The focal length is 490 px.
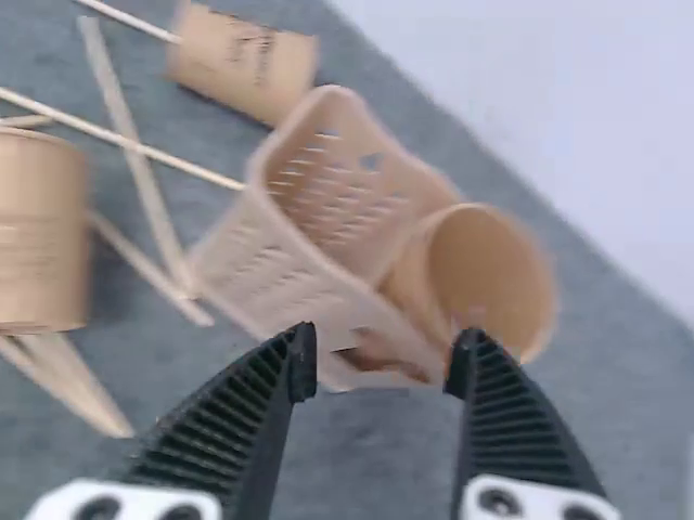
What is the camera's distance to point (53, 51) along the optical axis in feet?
1.048

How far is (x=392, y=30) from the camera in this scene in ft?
1.450

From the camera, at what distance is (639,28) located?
1.160ft

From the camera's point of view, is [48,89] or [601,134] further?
[601,134]

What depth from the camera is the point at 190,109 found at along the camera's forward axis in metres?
0.355

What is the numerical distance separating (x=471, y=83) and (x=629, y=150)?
15.0cm

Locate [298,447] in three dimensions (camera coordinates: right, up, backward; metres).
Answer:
(-0.039, -0.125, -0.327)

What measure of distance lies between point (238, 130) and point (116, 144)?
8.5 cm

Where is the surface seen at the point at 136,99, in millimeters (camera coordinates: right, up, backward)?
(-152, 111, -338)

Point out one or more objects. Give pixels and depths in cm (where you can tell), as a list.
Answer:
- paper cup (483, 271)
- beige perforated basket (309, 206): 28.8 cm

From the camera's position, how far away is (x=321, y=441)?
0.334 metres

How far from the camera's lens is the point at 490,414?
97 mm

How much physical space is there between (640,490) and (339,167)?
0.431 metres

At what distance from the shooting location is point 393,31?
1.451 feet

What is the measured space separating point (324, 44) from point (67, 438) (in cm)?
35.8

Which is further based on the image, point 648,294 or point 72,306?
point 648,294

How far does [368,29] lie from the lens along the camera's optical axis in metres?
0.452

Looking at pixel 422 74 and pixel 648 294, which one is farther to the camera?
pixel 648 294
